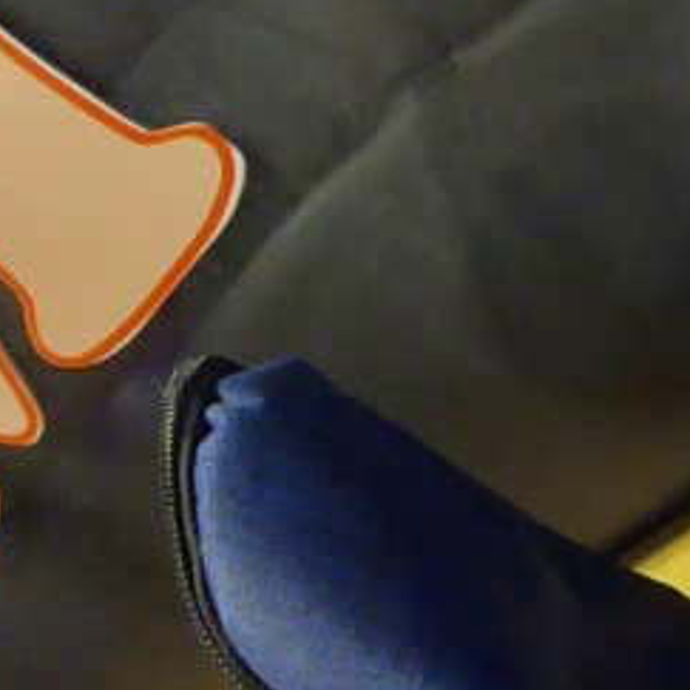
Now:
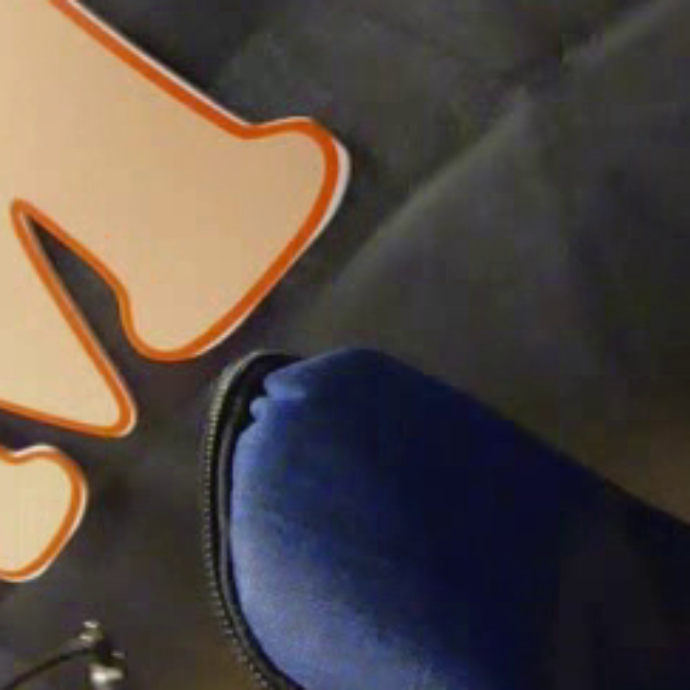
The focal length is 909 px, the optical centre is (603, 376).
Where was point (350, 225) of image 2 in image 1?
[246, 230]
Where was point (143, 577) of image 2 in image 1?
[61, 590]
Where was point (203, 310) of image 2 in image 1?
[104, 317]
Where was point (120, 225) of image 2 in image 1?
[24, 234]
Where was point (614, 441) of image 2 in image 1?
[512, 437]
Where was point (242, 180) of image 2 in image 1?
[142, 186]
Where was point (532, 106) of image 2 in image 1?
[420, 107]
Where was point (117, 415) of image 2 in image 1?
[25, 425]
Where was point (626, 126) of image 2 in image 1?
[511, 125]
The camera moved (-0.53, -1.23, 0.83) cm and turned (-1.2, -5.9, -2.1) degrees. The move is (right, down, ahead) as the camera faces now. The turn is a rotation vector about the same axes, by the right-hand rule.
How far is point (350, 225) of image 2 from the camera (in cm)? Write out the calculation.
Same point in image 1: (246, 230)
Lens distortion: too large to triangulate
Depth ≈ 36.2 cm
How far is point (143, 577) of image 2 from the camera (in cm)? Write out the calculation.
Same point in image 1: (61, 590)
Lens distortion: too large to triangulate
Depth ≈ 46.6 cm
